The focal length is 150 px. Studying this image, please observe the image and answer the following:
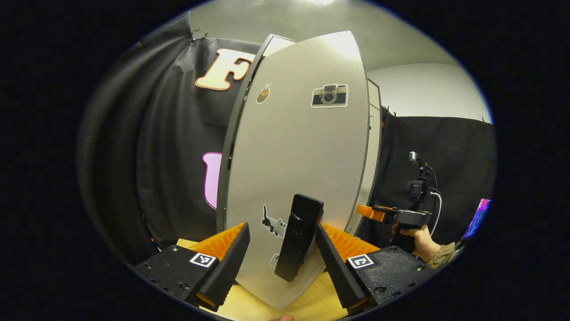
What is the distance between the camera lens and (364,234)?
95.9cm

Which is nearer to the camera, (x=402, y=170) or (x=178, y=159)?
(x=178, y=159)

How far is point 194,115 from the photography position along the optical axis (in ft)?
1.472

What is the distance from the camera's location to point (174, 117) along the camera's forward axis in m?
0.405

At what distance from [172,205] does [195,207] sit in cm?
11.3

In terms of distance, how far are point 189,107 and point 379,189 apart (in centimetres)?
139.1

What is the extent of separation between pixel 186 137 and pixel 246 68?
1.446 ft

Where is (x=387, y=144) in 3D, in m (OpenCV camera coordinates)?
(0.858, -0.161, 0.971)

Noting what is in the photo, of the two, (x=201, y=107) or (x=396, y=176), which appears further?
(x=396, y=176)

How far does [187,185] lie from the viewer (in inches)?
18.00

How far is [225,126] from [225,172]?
13.11 inches

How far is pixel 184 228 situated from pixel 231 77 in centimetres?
79.0

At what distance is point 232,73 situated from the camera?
49.3 centimetres

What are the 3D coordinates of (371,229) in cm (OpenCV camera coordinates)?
(74.4, 67.6, 94.5)

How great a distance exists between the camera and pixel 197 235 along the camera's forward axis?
1.557 ft

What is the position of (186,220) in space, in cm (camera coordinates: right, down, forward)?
(-43.1, 29.0, 45.6)

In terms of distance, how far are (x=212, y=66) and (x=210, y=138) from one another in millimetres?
396

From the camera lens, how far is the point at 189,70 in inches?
15.34

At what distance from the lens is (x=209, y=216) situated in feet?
1.619

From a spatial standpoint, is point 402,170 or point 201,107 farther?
point 402,170

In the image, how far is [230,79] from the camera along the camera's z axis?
0.494 meters
